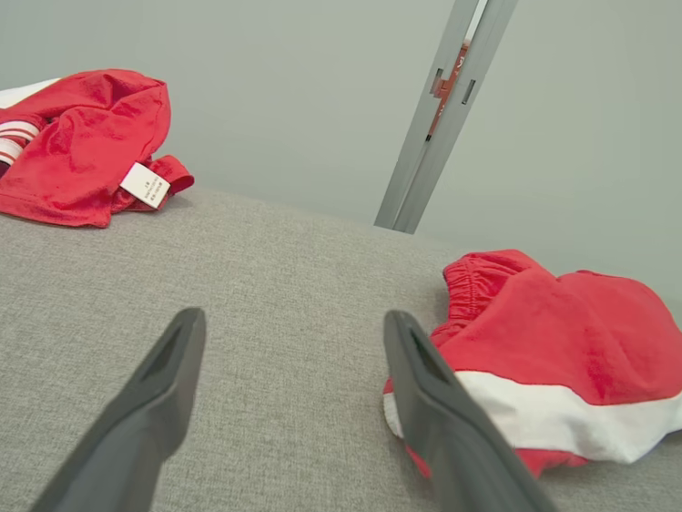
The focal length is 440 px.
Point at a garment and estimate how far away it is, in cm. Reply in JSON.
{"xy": [565, 349], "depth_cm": 23.3}
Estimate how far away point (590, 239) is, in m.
0.762
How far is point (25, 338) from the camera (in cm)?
22.8
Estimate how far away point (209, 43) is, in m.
0.630
